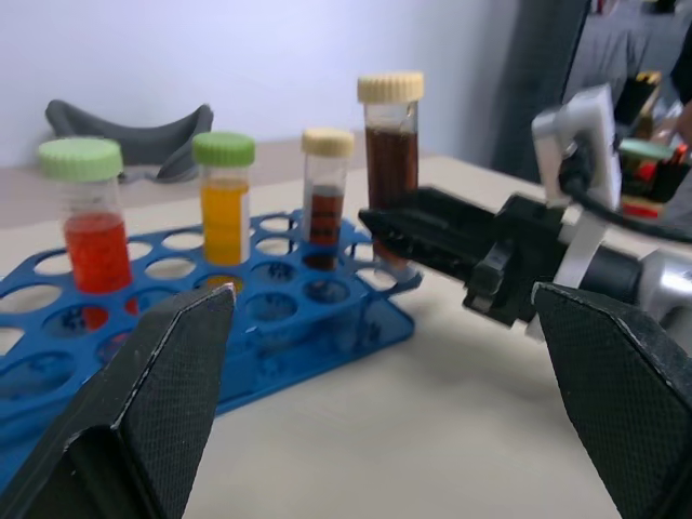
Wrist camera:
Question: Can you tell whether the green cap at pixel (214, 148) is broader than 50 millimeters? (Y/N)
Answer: N.

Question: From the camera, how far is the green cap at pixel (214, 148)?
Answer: 23.2 centimeters.

